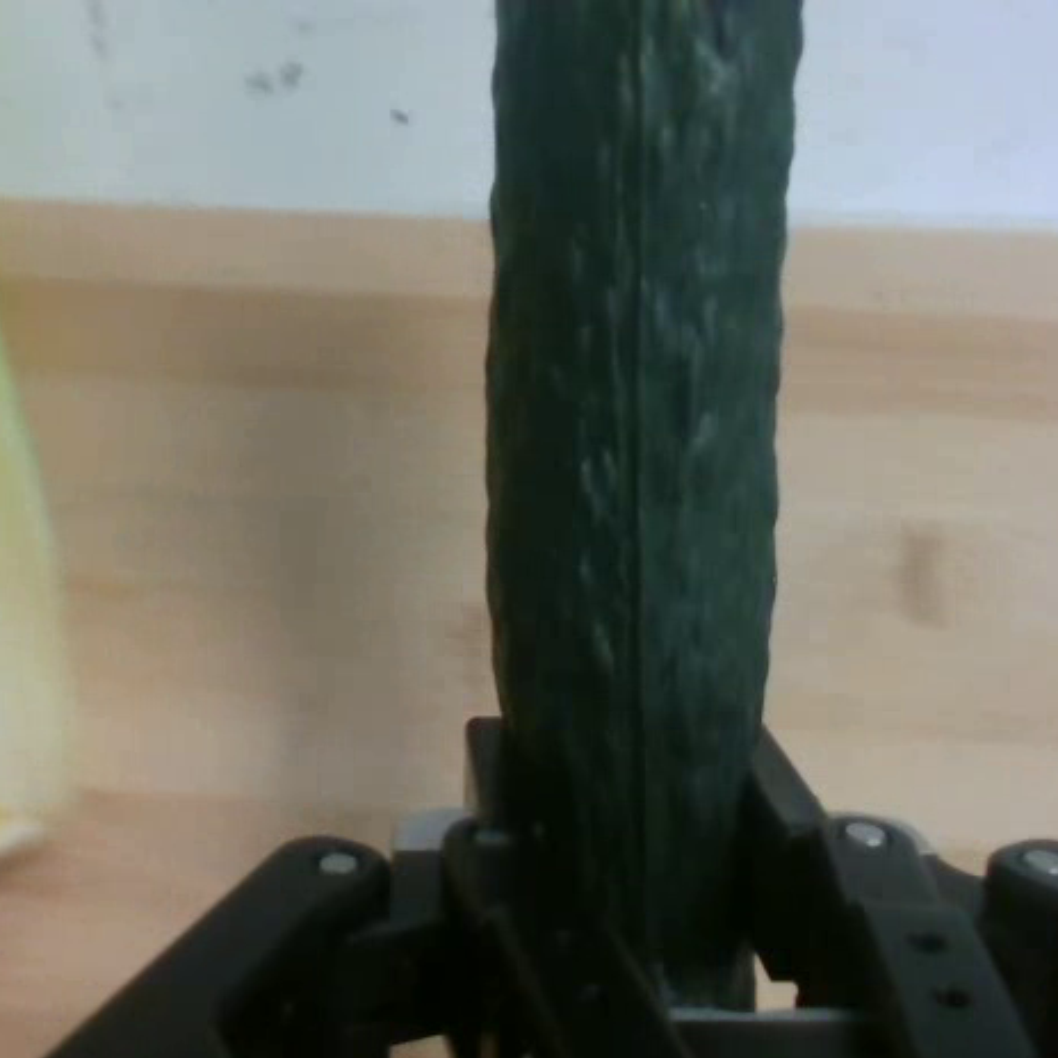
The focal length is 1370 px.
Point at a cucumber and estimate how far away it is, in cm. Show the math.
Pixel: (646, 112)
Edge pixels: (489, 489), (776, 503)
Size in pixels = sqrt((776 - 489)^2 + (503 - 489)^2) = 287 px
Real size: about 3.0 cm
Distance = focal length * real size / size in pixels = 1370 * 3.0 / 287 = 14.3 cm
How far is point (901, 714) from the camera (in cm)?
29.8
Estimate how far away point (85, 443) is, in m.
0.317
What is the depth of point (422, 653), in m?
0.305
